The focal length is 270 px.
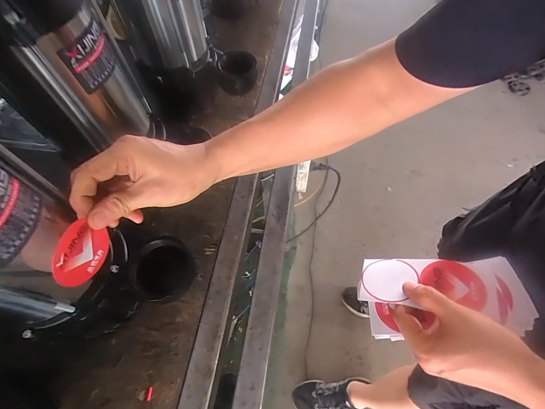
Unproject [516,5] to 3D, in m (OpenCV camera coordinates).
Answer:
(0.188, -0.153, 0.211)

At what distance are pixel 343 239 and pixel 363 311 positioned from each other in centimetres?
35.7

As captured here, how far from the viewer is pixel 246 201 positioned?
477mm

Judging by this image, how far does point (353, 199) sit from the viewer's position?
1.418m

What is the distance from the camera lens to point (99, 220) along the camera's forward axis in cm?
26.1

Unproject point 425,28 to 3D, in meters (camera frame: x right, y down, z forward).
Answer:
(0.151, -0.173, 0.270)

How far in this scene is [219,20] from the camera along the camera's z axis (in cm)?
68.2

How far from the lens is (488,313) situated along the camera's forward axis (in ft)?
1.004

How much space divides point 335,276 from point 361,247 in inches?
7.91

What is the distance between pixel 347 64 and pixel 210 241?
0.315m

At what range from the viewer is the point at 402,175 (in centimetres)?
149.4

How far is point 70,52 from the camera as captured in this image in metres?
0.263

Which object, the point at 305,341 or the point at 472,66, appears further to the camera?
the point at 305,341

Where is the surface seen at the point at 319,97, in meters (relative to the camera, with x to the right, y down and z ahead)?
(0.054, -0.124, 0.319)

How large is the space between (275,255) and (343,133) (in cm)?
20.6

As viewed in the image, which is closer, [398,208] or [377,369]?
[377,369]

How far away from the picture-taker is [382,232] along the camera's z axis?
1.374m

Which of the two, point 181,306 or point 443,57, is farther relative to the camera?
point 181,306

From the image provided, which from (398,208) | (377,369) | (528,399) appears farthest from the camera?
(398,208)

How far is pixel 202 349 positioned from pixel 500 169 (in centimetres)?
179.9

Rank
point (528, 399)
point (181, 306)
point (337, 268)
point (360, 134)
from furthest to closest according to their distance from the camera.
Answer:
point (337, 268), point (181, 306), point (360, 134), point (528, 399)

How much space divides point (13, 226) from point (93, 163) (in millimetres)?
77

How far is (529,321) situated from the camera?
0.301 metres
